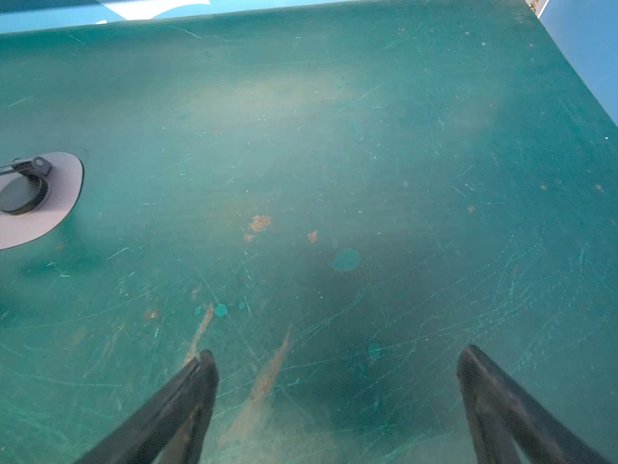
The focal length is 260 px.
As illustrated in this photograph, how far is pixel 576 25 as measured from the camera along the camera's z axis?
230 mm

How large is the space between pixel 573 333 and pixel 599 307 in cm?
2.5

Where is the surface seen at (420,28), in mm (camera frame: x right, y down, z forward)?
(124, -211, 265)

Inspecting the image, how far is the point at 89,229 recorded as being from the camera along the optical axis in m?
0.212

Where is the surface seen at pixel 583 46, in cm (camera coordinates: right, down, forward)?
(27.4, -17.2, 22.4)

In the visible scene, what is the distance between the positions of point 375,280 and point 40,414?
20.1 cm

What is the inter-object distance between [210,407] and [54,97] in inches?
13.39

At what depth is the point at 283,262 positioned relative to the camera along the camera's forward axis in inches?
7.13

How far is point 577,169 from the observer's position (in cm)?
17.8

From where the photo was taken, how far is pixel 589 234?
0.160m

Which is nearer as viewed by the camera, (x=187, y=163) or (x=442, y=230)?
(x=442, y=230)

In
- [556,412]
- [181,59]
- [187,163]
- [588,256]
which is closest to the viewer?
[556,412]

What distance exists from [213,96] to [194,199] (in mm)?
111

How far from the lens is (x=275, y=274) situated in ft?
0.586

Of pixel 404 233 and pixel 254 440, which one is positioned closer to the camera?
pixel 254 440

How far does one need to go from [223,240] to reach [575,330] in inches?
8.91

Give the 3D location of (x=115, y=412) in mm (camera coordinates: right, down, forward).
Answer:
(-105, 92, 160)

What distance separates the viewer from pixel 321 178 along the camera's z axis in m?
0.204

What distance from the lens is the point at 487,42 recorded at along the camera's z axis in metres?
0.244

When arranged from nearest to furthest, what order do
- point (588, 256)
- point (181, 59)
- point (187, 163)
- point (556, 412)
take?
point (556, 412)
point (588, 256)
point (187, 163)
point (181, 59)

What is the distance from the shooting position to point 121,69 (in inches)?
11.45

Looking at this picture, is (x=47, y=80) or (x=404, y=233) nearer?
(x=404, y=233)

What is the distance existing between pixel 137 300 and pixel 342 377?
0.139 meters
